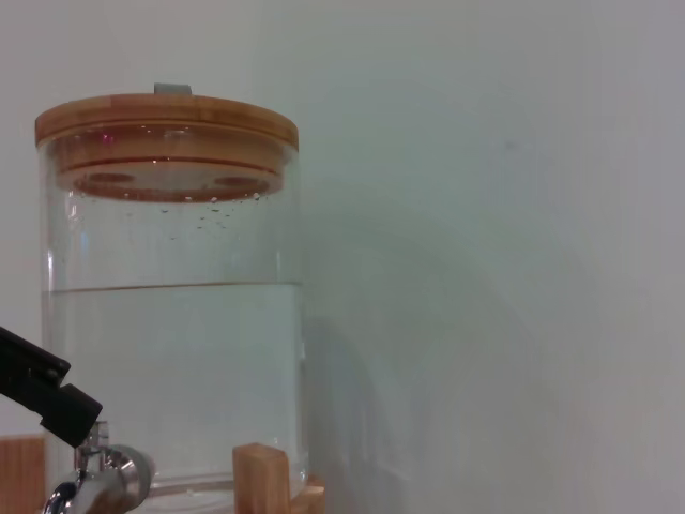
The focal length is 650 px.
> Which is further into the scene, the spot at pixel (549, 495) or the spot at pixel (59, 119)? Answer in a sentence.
The spot at pixel (549, 495) is further.
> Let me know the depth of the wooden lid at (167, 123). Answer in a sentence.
The depth is 33.2 cm.
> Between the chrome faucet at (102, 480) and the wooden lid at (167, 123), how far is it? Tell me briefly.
Close to 17.5 cm.
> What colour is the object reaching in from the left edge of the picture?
Black
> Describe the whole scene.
A clear cylindrical dispenser with a wooden lid stands on the left, partly filled with clear liquid and fitted with a shiny metal tap. A black object reaches in from the left edge near the tap, and pieces of wood are visible along the bottom. The rest of the view is a plain, pale wall.
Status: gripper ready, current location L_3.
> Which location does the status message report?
The status message reports location L_3.
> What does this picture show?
It shows a clear drink dispenser with a wooden lid and a shiny metal tap, partly filled with clear liquid, in front of a pale wall.
